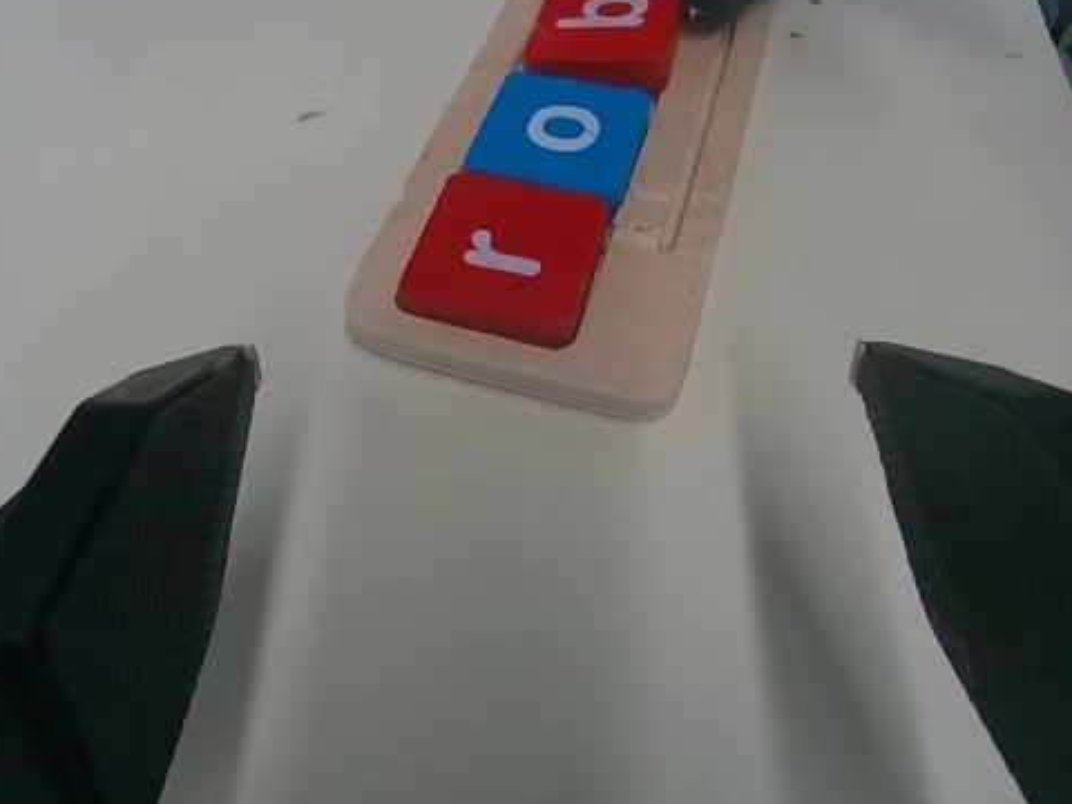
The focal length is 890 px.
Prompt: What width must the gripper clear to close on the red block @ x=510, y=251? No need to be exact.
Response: Just about 3 cm.

